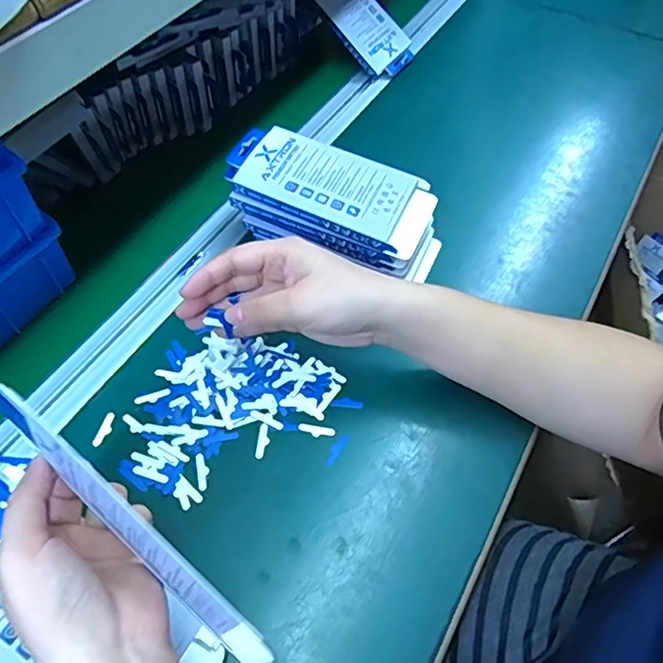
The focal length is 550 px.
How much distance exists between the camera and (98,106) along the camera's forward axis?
50.9cm

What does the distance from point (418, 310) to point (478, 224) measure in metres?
0.200

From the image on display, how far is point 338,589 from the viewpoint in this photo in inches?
13.78

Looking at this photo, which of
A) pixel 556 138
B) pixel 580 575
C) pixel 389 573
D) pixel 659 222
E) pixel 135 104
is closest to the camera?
pixel 389 573

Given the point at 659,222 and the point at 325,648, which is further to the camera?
the point at 659,222

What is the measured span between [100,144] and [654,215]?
1025 mm

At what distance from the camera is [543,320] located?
38.4cm

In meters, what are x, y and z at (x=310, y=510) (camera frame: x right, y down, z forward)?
(-0.014, 0.122, 0.377)

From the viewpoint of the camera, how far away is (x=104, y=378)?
43.1 cm

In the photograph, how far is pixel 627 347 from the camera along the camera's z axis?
14.87 inches

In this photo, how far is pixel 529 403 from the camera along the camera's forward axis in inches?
15.17

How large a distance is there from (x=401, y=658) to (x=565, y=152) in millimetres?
492

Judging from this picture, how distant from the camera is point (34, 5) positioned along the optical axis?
0.980 ft

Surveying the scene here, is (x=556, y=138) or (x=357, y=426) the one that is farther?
(x=556, y=138)

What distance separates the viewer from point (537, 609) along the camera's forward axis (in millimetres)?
442

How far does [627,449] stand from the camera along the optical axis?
0.377 m

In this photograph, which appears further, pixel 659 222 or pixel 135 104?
pixel 659 222

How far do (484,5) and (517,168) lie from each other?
35.0cm

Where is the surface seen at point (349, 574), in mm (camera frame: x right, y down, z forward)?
(12, 156, 355)

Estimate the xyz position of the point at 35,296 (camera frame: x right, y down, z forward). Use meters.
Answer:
(-0.238, -0.028, 0.444)

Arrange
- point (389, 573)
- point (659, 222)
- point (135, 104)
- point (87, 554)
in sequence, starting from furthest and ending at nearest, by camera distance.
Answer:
point (659, 222)
point (135, 104)
point (389, 573)
point (87, 554)

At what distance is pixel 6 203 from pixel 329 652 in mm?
368

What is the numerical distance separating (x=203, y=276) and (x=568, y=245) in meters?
0.336
